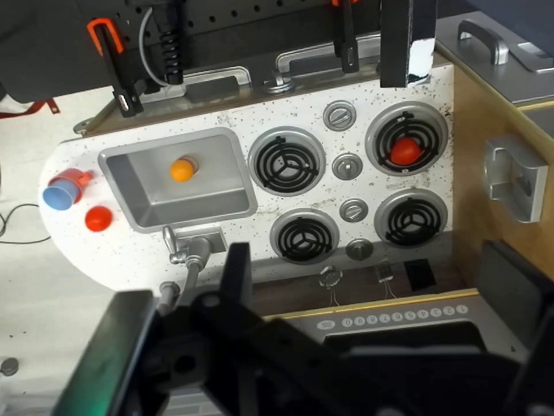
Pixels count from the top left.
more remote of the blue cup and the sink	The sink.
the sink estimated length	251 millimeters.
